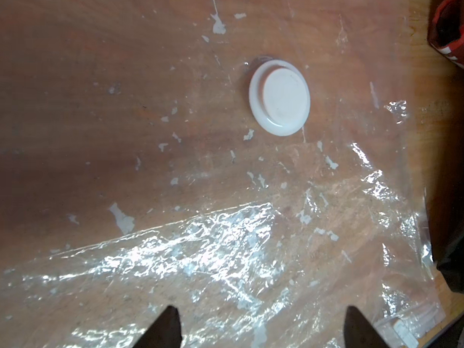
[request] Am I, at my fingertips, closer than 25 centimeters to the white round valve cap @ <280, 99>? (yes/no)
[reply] Yes
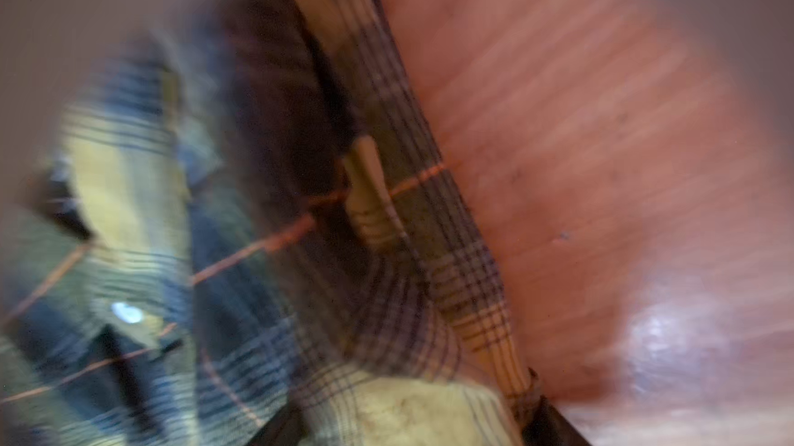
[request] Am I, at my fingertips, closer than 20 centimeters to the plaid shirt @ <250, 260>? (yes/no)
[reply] Yes
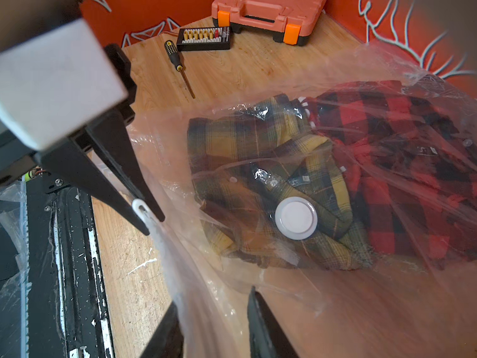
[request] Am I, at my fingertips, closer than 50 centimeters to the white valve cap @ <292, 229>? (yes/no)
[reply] Yes
